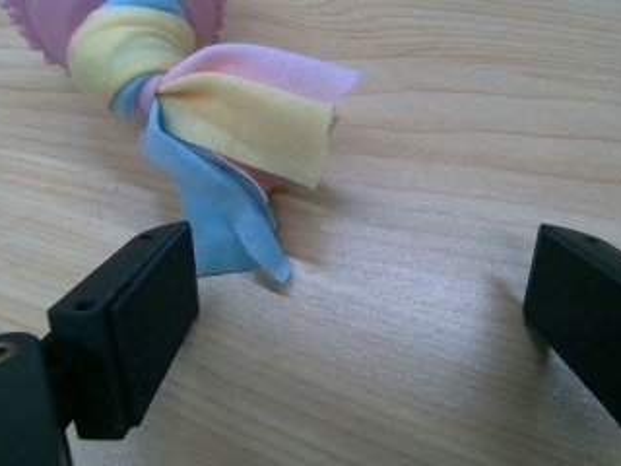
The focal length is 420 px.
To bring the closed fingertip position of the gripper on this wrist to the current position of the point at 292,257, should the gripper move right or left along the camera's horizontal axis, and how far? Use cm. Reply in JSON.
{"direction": "left", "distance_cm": 1.8}

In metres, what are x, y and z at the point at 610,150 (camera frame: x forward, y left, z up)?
(0.119, -0.087, 0.024)

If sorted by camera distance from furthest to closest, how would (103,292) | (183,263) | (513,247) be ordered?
1. (513,247)
2. (183,263)
3. (103,292)

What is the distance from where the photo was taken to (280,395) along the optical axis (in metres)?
0.09

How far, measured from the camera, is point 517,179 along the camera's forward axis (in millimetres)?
115

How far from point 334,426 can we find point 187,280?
44mm

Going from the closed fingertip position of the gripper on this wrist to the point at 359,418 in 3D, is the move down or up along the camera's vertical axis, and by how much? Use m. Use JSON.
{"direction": "down", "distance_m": 0.031}

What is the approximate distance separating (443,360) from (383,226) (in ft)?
0.12

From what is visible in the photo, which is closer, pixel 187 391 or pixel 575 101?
pixel 187 391

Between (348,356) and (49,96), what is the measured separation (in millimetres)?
122

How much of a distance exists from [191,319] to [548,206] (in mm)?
96

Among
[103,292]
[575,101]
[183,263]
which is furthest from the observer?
[575,101]

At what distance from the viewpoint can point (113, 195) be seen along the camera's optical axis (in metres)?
0.12

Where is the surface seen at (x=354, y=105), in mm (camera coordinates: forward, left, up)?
(129, -14, 39)

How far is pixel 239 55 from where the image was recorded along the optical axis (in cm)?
8.7

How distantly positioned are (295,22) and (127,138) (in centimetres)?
7.1

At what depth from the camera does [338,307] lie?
10.0cm

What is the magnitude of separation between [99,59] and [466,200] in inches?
3.64

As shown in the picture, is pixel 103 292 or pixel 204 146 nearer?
pixel 103 292

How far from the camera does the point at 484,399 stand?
0.295 ft

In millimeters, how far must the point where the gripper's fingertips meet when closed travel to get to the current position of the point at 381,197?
19

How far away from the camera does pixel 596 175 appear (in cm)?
11.5

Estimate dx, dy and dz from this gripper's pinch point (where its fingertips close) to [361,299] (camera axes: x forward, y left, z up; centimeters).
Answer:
(-1.1, 0.1, -0.8)

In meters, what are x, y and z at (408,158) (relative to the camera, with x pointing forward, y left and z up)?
(0.120, -0.028, 0.021)

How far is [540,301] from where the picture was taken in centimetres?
8.4

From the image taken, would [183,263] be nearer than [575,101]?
Yes

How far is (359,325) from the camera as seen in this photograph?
0.323 feet
